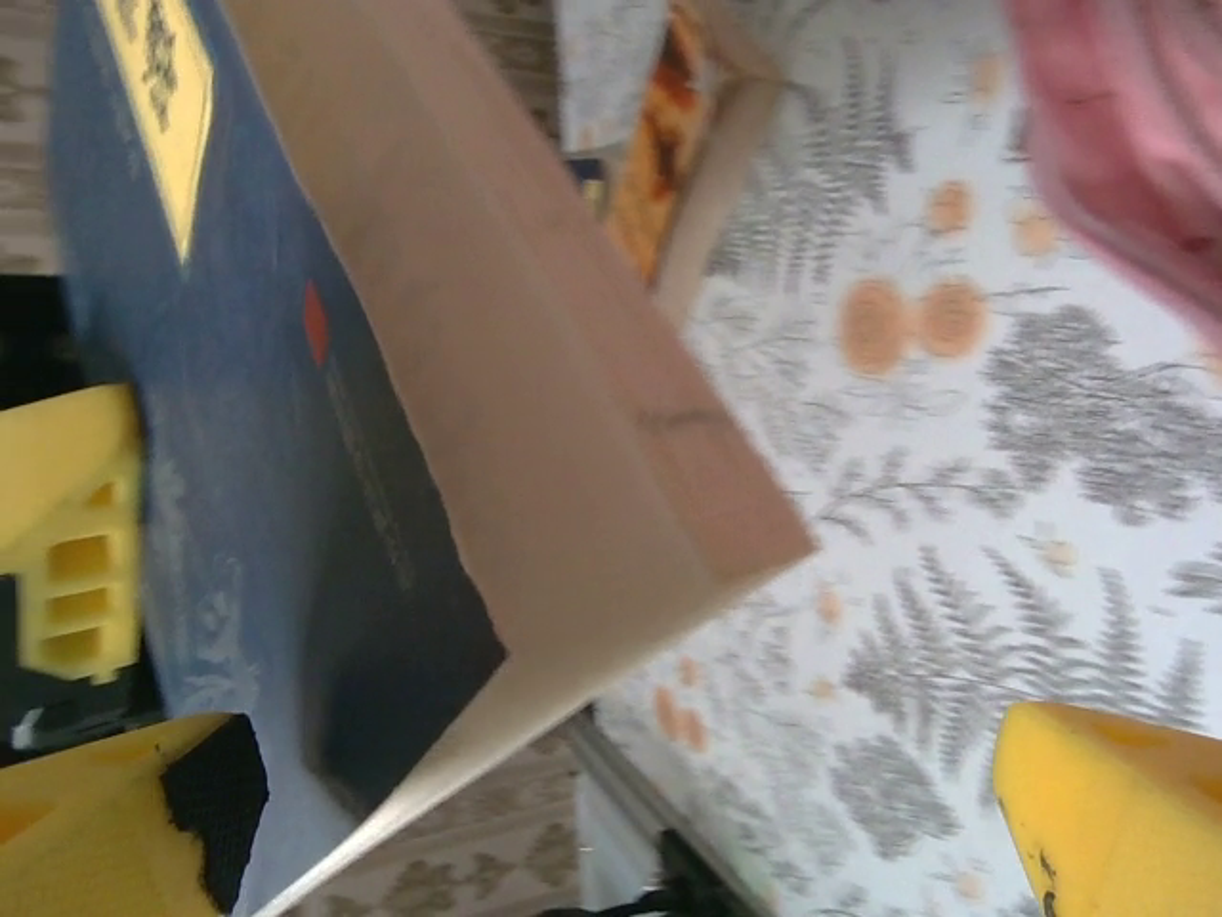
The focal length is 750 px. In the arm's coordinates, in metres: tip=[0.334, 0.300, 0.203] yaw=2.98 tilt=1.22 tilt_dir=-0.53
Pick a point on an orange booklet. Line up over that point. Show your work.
Orange booklet: pixel (671, 146)
Spot straight below the gripper: (626, 742)
Offset right in the image ≈ -0.292 m, ignoring height (the point only appears right of the landing spot because of the viewpoint)
Offset up in the image ≈ 0.173 m
Image right, in the arm's axes = (cos(yaw), sin(yaw)) = (cos(2.98), sin(2.98)) = (-0.987, 0.161)
Image up, in the arm's axes = (-sin(yaw), cos(yaw)) = (-0.161, -0.987)
Move = offset right * image right + offset up * image up = -0.292 * (-0.987, 0.161) + 0.173 * (-0.161, -0.987) = (0.260, -0.218) m
Target = tip + move = (0.334, 0.300) + (0.260, -0.218) = (0.594, 0.082) m
Distance to move = sqrt(0.260^2 + (-0.218)^2) = 0.339 m
Lined up already (within 0.02 m)? 0.339 >= 0.02, so no
